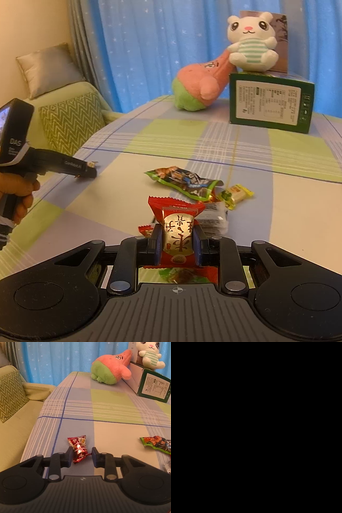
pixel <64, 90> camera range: 42.7 in
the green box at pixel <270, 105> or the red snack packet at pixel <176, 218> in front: the red snack packet
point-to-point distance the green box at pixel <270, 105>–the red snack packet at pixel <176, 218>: 15.1 in
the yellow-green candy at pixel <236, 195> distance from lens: 9.8 in
